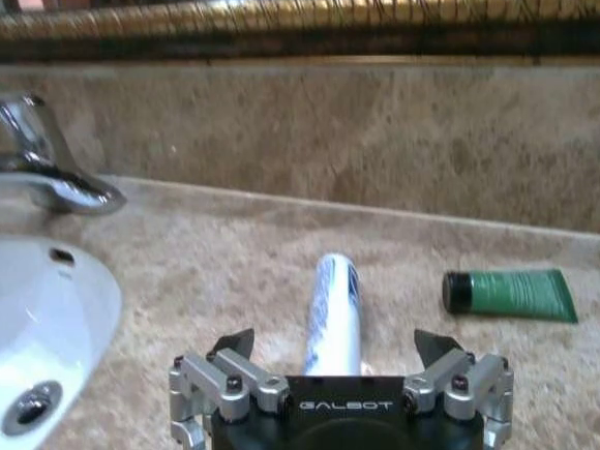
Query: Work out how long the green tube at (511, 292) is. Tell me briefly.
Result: Along its longest axis, the green tube at (511, 292) measures 103 mm.
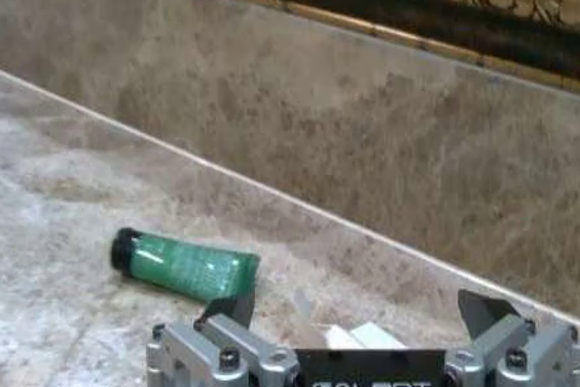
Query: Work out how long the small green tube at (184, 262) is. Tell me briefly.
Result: Along its longest axis, the small green tube at (184, 262) measures 102 mm.
